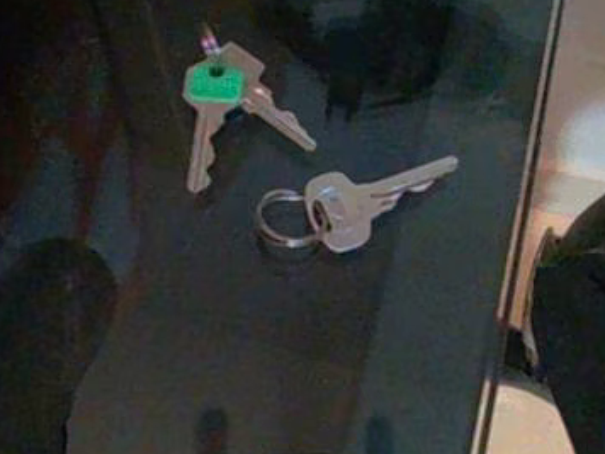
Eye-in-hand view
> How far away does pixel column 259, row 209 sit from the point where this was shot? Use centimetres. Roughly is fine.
~23 cm
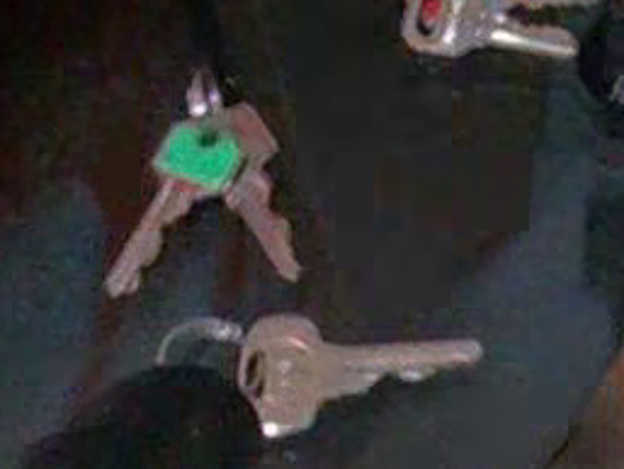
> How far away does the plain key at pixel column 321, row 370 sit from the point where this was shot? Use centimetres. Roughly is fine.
~23 cm
